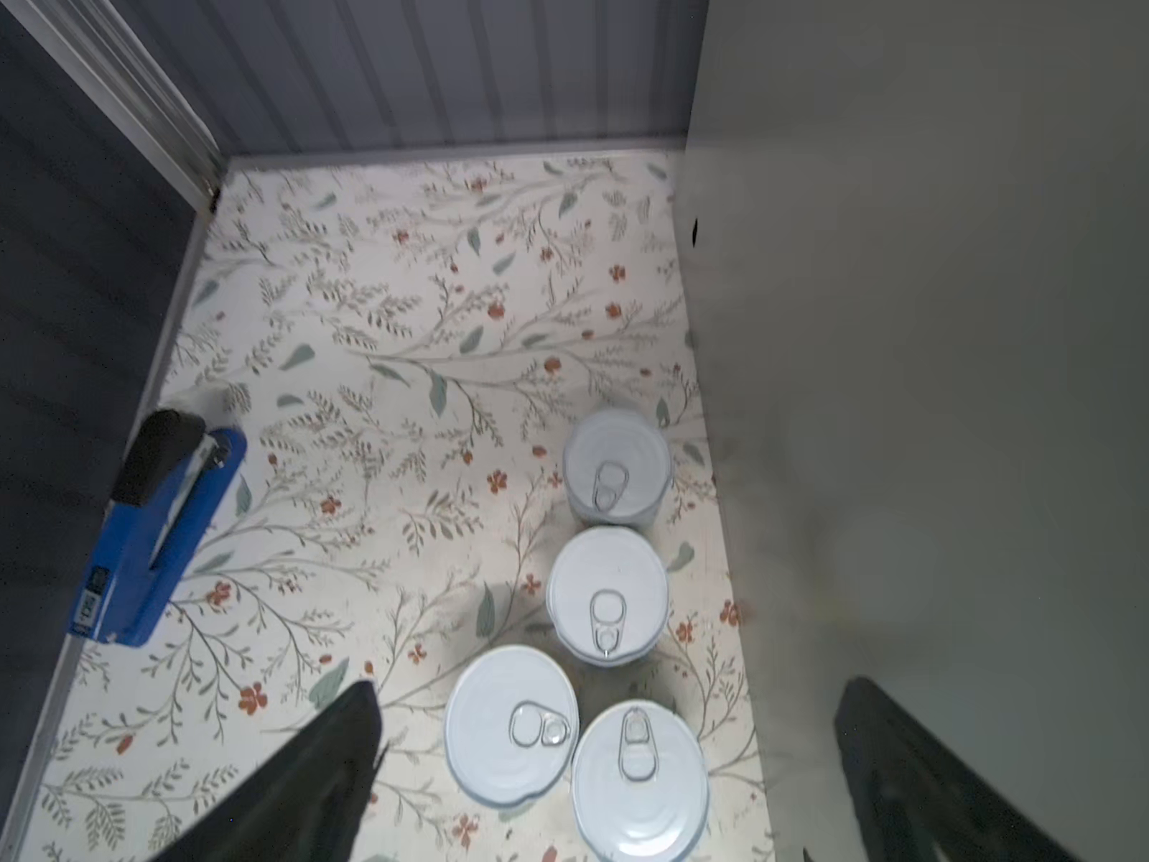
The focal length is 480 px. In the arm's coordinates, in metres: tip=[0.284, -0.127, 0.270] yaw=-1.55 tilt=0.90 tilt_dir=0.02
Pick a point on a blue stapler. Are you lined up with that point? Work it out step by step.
Blue stapler: at (159, 516)
Spot straight below the gripper: (603, 683)
Error right in the picture ≈ -0.308 m
Error up in the picture ≈ 0.099 m
Picture right, in the arm's axes = (cos(yaw), sin(yaw)) = (cos(-1.55), sin(-1.55)) = (0.021, -1.000)
Picture up, in the arm's axes = (-sin(yaw), cos(yaw)) = (1.000, 0.021)
Move = error right × picture right + error up × picture up = -0.308 × (0.021, -1.000) + 0.099 × (1.000, 0.021) = (0.093, 0.310) m
Target = tip + move = (0.284, -0.127) + (0.093, 0.310) = (0.377, 0.183) m
Distance to move = √(0.093² + 0.310²) = 0.324 m
Lined up (within 0.02 m)? 0.324 ≥ 0.02, so no
